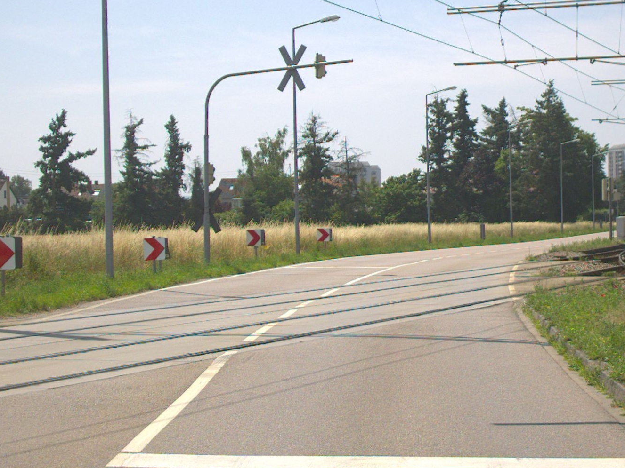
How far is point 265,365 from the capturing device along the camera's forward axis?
15211 millimetres

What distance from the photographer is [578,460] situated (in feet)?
31.7

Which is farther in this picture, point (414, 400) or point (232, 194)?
point (232, 194)

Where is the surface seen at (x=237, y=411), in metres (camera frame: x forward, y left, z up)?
(11.91, 0.55, -1.30)

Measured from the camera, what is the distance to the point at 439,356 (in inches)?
630

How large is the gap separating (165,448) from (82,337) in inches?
360

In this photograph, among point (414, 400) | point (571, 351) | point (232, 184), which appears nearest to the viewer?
point (414, 400)

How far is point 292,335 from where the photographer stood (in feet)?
62.1

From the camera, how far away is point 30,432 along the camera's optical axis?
35.2 ft

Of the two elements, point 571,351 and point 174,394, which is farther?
point 571,351

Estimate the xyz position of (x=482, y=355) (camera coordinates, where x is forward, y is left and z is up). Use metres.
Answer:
(16.17, -1.70, -1.22)

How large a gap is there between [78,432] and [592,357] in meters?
5.90

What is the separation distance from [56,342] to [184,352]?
2.51 m

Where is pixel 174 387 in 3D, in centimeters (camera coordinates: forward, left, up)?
(1323, 113, -125)

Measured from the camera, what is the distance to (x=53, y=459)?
31.5 ft

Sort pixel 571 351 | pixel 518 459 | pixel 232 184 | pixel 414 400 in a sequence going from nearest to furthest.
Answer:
pixel 518 459 → pixel 414 400 → pixel 571 351 → pixel 232 184

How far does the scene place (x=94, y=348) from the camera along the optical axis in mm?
17459

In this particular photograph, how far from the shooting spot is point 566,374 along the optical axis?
571 inches

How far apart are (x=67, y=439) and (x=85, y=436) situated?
0.57 feet

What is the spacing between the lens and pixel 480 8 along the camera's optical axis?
149ft

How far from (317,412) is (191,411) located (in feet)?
3.04

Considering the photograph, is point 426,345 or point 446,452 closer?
point 446,452

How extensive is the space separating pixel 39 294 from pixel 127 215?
840 centimetres
